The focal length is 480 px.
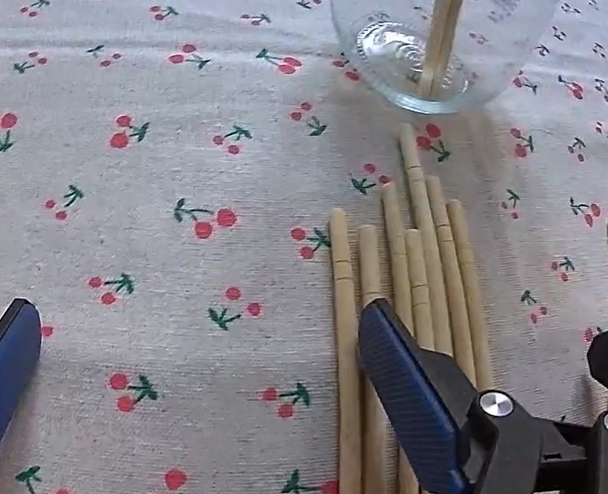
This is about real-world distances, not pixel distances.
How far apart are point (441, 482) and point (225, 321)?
0.245ft

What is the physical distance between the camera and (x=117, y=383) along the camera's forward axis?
0.12m

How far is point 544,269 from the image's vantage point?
6.36 inches

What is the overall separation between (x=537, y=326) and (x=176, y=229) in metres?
0.12

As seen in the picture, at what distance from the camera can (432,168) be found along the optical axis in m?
0.17

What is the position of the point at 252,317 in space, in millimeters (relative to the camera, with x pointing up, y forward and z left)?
(-20, 132, 14)

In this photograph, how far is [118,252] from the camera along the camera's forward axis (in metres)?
0.13

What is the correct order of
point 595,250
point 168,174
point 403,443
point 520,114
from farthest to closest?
point 520,114 > point 595,250 > point 168,174 > point 403,443

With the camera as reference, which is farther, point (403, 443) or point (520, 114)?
point (520, 114)

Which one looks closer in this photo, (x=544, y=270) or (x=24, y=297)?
(x=24, y=297)

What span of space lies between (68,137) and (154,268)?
0.06m

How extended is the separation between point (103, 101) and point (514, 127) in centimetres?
16.9

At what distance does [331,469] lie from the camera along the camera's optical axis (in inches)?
4.67

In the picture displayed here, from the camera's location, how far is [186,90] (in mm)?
161

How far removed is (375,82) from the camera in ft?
0.58

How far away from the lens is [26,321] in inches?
4.09

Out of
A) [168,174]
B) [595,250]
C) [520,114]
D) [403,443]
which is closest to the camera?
[403,443]

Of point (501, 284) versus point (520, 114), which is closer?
point (501, 284)

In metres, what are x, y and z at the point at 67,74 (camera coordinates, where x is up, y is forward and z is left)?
(0.064, 0.154, 0.087)

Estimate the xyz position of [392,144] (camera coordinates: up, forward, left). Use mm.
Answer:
(36, 172, -33)

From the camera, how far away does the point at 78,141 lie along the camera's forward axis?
0.471 ft
